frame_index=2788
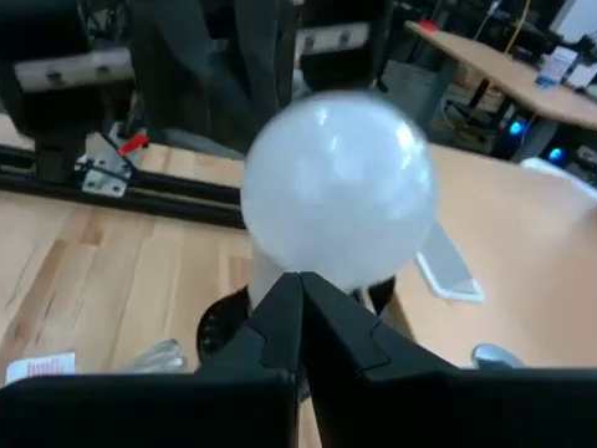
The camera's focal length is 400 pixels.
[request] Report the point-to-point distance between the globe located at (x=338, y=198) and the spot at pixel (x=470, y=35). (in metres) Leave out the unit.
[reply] 4.070
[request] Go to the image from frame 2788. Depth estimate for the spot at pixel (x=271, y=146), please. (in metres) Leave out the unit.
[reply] 0.128
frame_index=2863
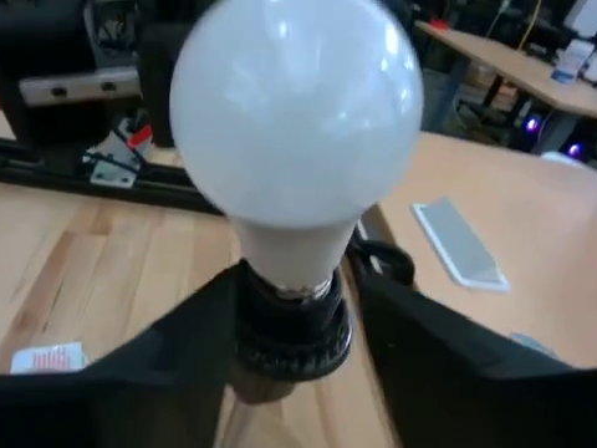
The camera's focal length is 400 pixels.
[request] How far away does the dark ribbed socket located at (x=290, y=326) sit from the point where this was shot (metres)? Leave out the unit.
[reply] 0.121
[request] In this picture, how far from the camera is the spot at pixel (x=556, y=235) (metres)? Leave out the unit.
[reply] 0.721
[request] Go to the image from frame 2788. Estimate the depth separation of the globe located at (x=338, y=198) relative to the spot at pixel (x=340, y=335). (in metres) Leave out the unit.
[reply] 0.051
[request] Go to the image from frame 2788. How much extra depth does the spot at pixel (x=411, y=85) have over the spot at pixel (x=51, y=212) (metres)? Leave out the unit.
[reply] 3.224
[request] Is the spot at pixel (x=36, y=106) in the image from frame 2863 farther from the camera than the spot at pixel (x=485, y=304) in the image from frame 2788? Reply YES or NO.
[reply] NO.
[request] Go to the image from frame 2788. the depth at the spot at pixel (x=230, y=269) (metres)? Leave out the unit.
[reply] 0.475
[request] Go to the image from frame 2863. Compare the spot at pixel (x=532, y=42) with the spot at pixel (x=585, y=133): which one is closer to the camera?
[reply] spot at pixel (x=585, y=133)
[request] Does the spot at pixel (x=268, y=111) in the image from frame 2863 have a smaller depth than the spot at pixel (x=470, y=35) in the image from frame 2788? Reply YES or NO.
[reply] YES.
